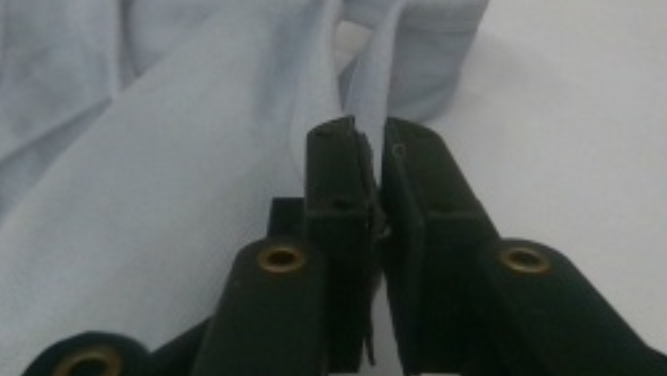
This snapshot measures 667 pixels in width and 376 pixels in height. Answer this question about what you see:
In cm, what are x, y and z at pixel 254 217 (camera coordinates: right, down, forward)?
(-2.7, 1.0, 20.0)

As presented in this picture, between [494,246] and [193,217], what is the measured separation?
139 millimetres

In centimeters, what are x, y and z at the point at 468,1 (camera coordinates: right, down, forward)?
(5.1, -7.2, 21.8)

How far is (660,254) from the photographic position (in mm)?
229

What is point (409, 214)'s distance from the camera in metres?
0.086

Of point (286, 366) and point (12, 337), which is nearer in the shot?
point (286, 366)

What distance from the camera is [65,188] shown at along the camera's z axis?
20.7cm

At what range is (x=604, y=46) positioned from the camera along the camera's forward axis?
288mm

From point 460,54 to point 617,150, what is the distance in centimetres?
8.3

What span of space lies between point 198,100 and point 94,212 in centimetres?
5.7

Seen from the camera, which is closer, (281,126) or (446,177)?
(446,177)

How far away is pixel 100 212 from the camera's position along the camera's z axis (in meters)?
0.199

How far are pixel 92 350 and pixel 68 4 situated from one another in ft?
0.754

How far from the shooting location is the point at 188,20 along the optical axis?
247mm

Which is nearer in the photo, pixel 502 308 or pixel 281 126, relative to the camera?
pixel 502 308

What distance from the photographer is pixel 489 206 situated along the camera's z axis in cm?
23.7

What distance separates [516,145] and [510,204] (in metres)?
0.030

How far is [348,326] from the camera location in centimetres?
8.3

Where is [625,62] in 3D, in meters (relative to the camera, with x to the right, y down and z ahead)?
(0.142, -0.061, 0.282)

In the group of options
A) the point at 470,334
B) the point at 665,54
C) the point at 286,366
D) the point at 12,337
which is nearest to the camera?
the point at 286,366

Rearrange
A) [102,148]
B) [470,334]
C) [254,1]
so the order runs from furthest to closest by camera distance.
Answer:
1. [254,1]
2. [102,148]
3. [470,334]

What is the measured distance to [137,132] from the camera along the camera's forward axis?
218mm

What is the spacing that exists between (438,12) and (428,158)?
131 mm
